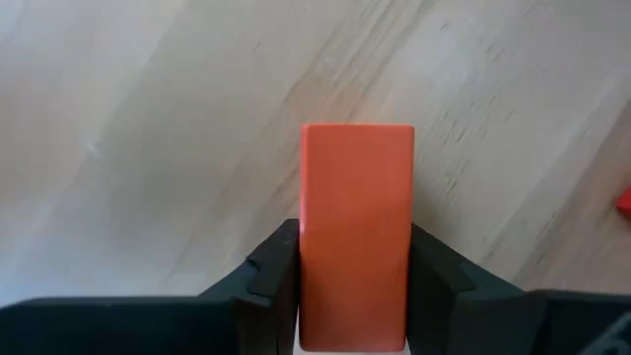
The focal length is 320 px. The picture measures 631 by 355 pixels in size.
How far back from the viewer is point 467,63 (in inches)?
4.18

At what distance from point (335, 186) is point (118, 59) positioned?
89 millimetres

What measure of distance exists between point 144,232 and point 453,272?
10.3cm

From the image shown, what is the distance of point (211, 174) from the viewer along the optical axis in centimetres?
11.2

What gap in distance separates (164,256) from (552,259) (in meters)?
0.14

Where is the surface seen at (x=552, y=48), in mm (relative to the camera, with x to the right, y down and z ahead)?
(78, -44, 105)

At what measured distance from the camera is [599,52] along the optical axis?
10.4 centimetres

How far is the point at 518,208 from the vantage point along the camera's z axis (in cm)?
11.1

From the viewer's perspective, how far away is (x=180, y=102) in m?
0.11

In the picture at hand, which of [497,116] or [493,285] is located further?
[497,116]

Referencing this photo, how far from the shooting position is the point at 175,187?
0.11 metres

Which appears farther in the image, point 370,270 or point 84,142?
point 84,142

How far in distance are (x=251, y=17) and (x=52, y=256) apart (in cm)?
11.3

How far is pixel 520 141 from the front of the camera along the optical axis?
0.11 metres

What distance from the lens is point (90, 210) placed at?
0.376 ft

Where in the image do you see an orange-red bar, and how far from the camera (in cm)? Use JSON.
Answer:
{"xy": [354, 198], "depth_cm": 8.2}

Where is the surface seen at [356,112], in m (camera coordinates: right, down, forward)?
(0.013, -0.023, 0.109)
